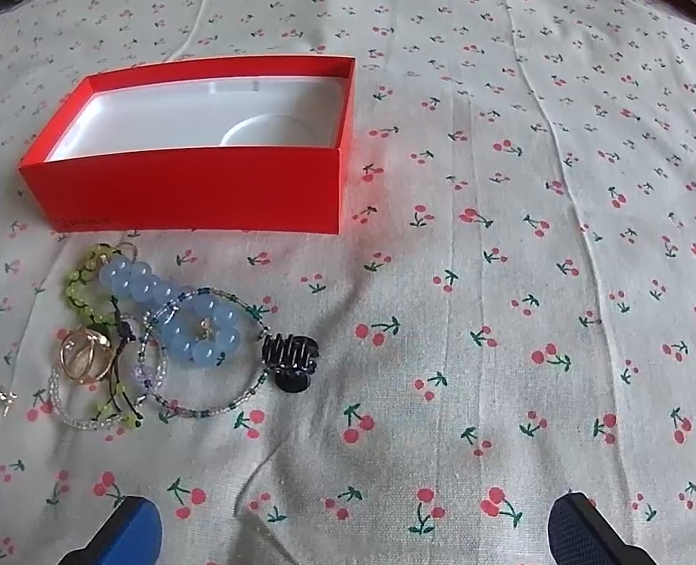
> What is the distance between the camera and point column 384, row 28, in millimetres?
371 millimetres
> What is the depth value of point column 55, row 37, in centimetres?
39.2 centimetres
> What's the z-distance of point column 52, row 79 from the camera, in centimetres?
35.6 centimetres
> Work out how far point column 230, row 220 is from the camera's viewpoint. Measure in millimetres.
238 millimetres
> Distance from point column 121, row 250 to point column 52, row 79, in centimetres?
27.4 centimetres
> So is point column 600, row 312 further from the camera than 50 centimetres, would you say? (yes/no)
no
